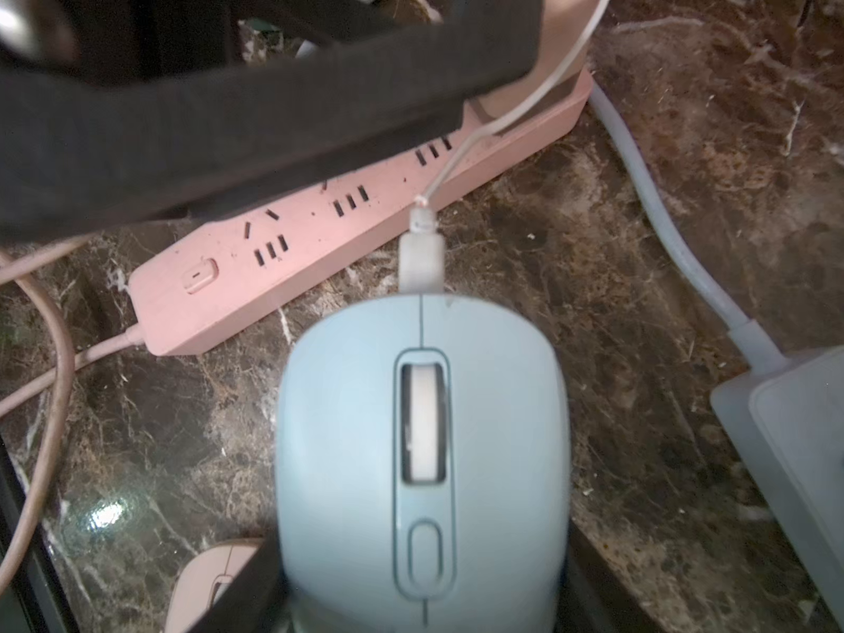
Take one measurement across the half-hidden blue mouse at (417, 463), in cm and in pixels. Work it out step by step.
Physical size ≈ 5.7 cm
Edges: (276, 463), (569, 463)
Apparent size = 569 - 276 = 293 px
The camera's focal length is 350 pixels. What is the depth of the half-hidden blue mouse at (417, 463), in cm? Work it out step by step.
Depth = focal length · physical size / apparent size = 350 · 5.7 / 293 = 6.8 cm
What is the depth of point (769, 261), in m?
0.156
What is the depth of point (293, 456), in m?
0.066
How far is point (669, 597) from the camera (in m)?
0.060
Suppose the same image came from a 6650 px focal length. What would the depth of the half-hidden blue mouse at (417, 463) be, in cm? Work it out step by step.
Depth = focal length · physical size / apparent size = 6650 · 5.7 / 293 = 129.4 cm
